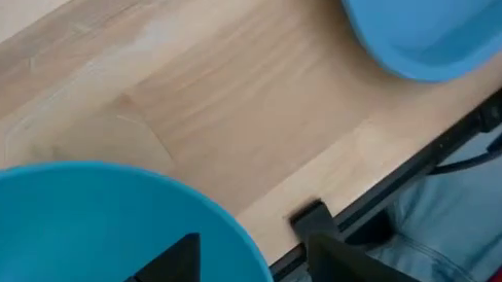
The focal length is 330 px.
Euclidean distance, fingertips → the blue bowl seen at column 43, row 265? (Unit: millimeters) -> Close to 125mm.
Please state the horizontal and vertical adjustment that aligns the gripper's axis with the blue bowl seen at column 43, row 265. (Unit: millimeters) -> It's 104mm to the left and 44mm down in the gripper's frame.
